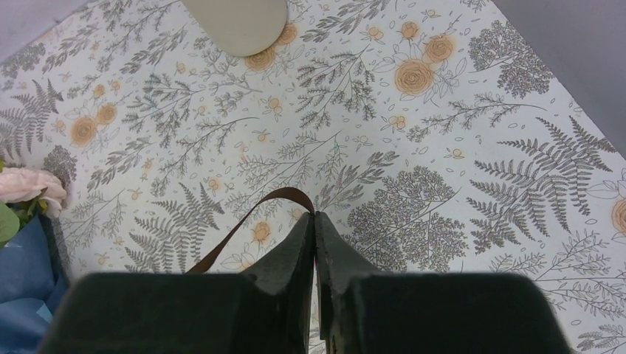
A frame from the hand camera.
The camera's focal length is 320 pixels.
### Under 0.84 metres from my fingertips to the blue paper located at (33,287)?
Yes.

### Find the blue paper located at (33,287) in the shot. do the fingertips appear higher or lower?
Higher.

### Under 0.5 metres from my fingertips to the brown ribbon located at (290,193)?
Yes.

